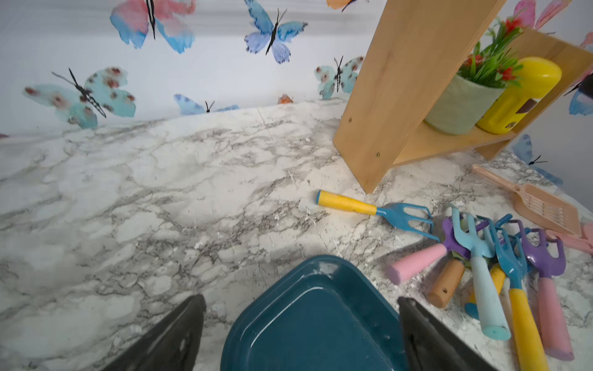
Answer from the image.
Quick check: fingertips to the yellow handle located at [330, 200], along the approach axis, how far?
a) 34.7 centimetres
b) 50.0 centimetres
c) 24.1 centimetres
c) 24.1 centimetres
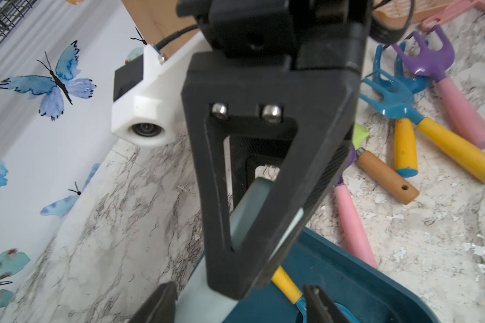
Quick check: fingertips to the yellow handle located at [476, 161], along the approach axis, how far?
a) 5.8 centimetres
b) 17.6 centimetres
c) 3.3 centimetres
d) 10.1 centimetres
b) 17.6 centimetres
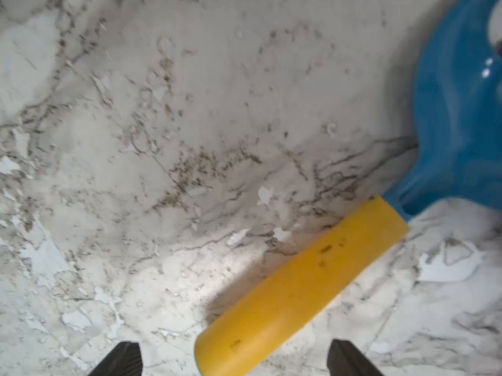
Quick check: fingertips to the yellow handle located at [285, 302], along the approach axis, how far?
1.6 centimetres
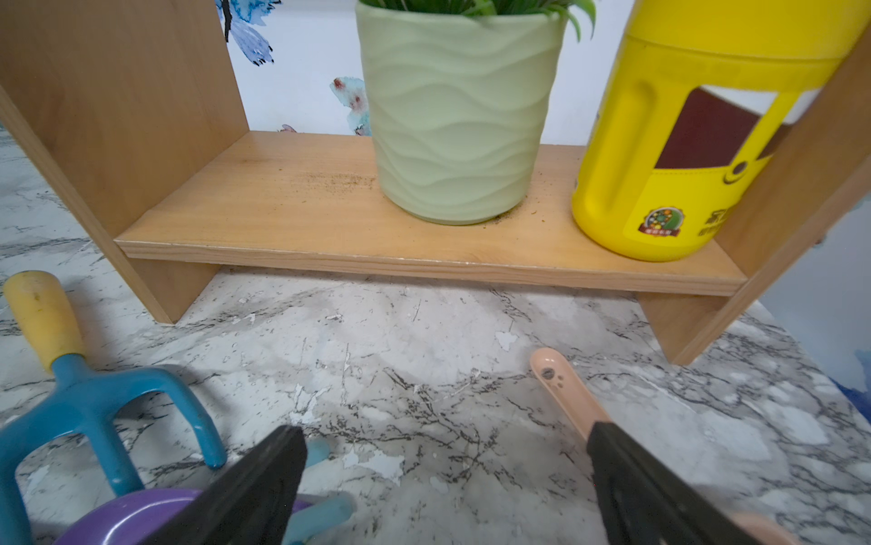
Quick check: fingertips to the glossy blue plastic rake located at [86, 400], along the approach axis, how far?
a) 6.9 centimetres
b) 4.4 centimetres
b) 4.4 centimetres
